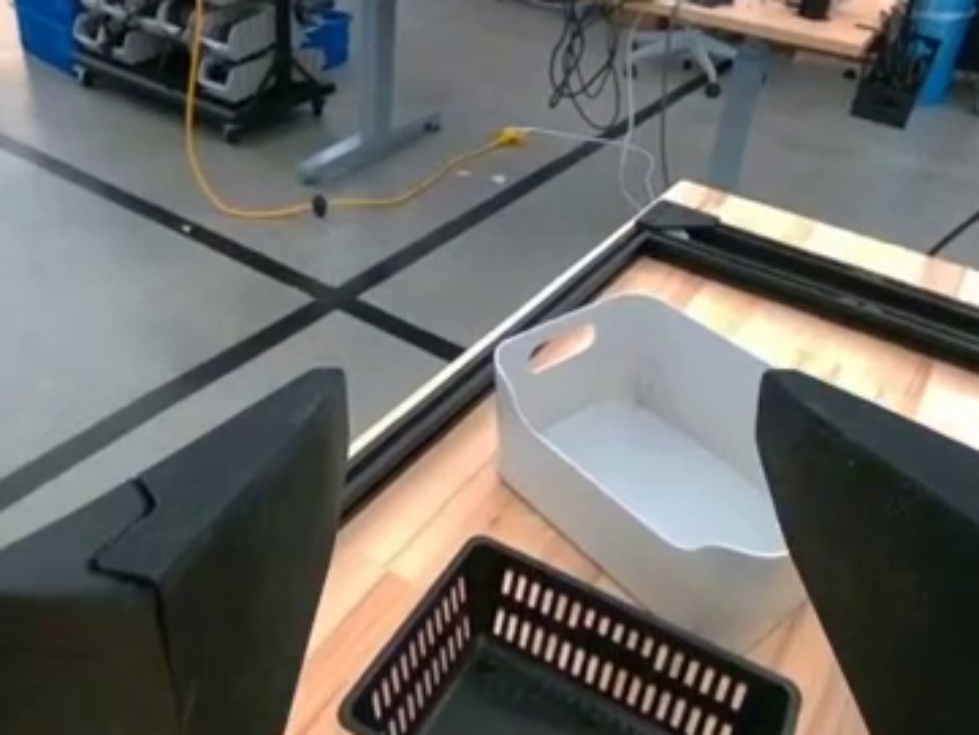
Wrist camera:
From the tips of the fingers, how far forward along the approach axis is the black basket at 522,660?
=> 22.8 cm from the fingertips.
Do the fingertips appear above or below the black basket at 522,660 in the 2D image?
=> In the 2D image, the fingertips are above the black basket at 522,660.
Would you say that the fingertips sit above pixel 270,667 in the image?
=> Yes.
